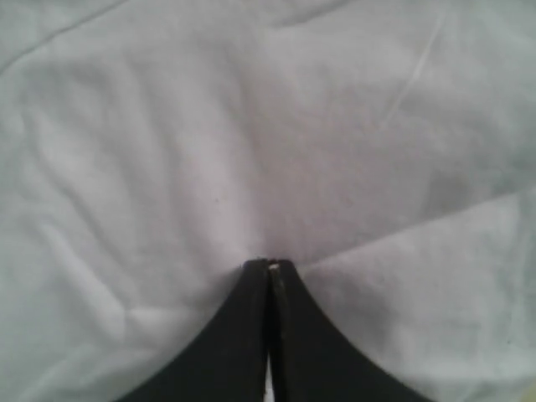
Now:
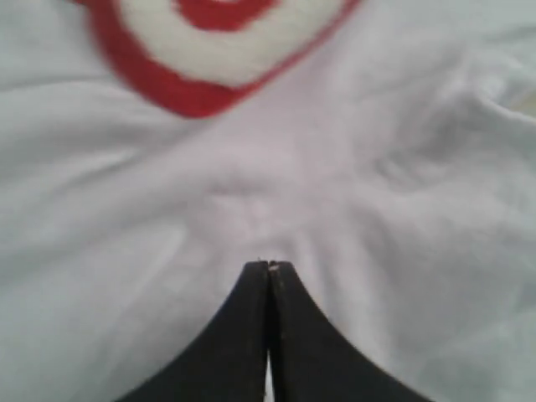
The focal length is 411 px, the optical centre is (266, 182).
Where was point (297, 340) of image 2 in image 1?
on the gripper
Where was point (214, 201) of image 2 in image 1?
hidden
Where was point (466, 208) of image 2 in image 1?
out of view
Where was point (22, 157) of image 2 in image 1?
out of view
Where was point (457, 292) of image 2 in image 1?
out of view
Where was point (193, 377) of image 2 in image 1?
on the gripper
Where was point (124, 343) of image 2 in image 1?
out of view
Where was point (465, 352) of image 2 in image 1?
out of view
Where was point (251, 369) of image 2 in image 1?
on the gripper
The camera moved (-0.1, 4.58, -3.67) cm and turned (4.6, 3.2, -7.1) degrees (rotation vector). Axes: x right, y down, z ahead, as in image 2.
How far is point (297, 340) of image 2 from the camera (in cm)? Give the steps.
Match in image 1: it moves with the camera, so can't triangulate
Estimated depth ≈ 7.7 cm
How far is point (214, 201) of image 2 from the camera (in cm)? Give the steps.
Match in image 1: hidden, so can't triangulate
Estimated depth ≈ 15.0 cm
